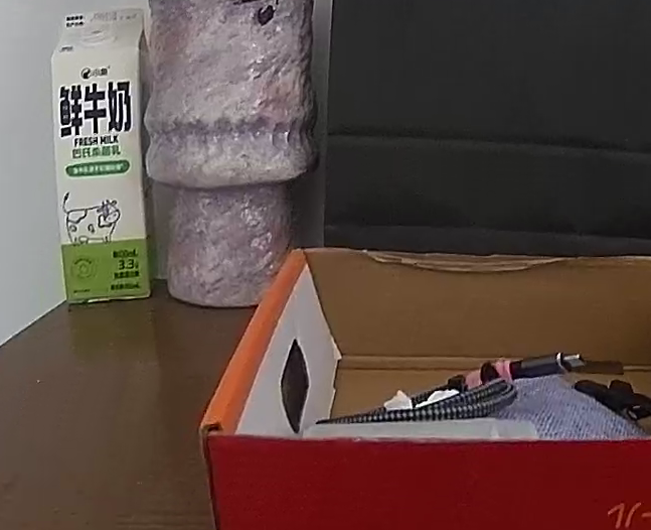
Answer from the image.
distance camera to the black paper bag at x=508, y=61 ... 19.8 inches.
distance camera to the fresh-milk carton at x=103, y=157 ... 22.6 inches.
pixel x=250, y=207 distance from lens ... 22.0 inches.
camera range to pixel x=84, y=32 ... 22.4 inches.
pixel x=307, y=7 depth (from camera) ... 21.5 inches.
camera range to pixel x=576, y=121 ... 19.7 inches.
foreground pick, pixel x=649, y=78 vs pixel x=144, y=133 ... Pixel x=649, y=78.
